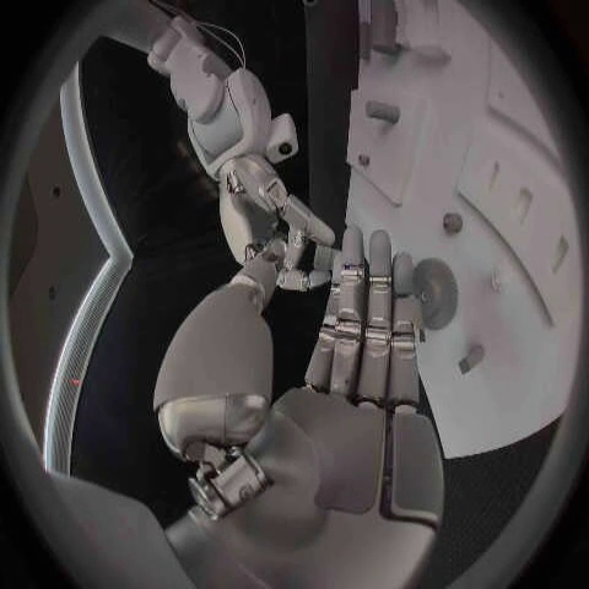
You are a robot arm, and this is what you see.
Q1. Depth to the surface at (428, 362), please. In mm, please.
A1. 157 mm

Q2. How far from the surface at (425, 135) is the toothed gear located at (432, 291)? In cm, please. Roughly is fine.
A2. 12 cm

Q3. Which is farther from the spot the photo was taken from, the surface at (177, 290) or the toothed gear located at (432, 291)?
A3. the surface at (177, 290)

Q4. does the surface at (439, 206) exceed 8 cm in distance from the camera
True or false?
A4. true

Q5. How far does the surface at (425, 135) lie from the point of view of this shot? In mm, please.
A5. 105 mm

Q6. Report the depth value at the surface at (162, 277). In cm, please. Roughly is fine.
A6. 107 cm

